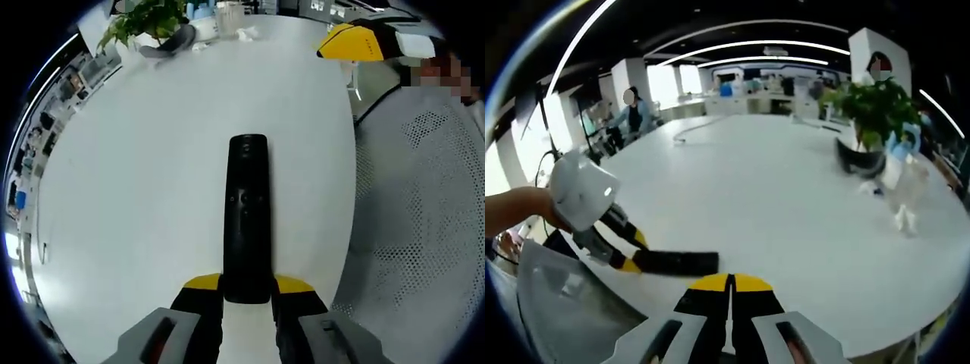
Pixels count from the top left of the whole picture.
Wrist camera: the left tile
- depth reading for the white table at (136,189): 15 cm
- pixel (124,248) distance from viewpoint: 13 cm
- closer to camera (pixel (158,199) vs the black remote at (247,216)): the black remote at (247,216)
- larger camera distance pixel (291,271) or pixel (151,161): pixel (151,161)
- pixel (132,299) depth (from camera): 11 cm
- distance camera to pixel (275,63): 23 cm
- camera-to-pixel (239,220) distance: 11 cm
